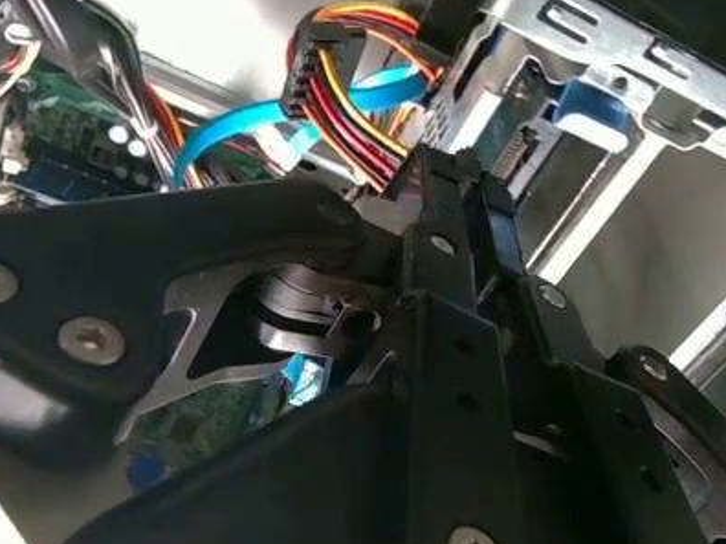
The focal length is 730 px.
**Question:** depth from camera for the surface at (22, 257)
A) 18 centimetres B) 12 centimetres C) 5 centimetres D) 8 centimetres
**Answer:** D

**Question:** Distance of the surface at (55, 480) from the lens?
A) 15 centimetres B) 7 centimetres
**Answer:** B

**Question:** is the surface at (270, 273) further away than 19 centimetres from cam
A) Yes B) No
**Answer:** B

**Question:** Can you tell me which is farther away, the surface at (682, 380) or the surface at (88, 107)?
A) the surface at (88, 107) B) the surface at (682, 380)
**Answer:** A

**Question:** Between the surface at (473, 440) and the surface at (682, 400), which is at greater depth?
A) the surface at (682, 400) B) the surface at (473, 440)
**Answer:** A

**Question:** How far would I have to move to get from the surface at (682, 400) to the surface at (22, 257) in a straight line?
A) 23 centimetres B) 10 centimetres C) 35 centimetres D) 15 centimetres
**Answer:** B

